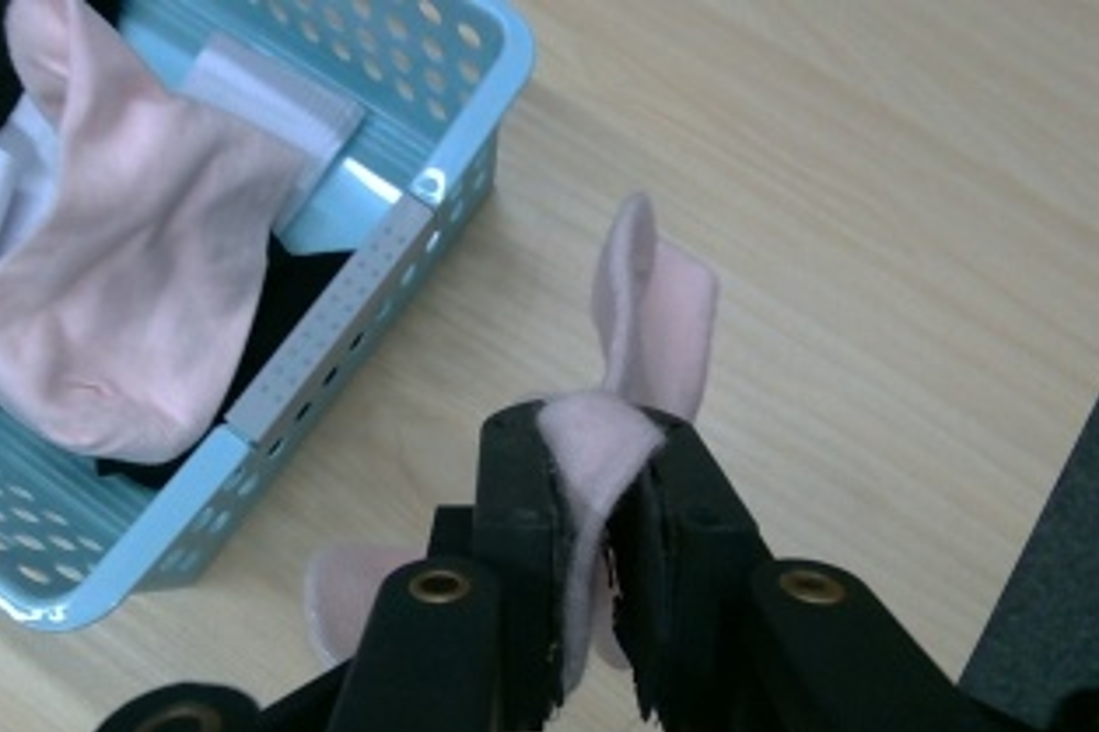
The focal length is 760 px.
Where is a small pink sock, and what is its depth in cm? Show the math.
Position in the image: (113, 306)
Opposite edges: (44, 434), (156, 83)
Size in pixels = sqrt((156 - 44)^2 + (434 - 83)^2) = 368 px
True size ≈ 11.1 cm
Distance = focal length * true size / size in pixels = 760 * 11.1 / 368 = 22.9 cm
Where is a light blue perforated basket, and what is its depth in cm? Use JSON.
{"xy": [57, 537], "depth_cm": 23.1}
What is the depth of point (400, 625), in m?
0.066
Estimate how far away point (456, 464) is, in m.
0.274
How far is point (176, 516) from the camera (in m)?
0.187
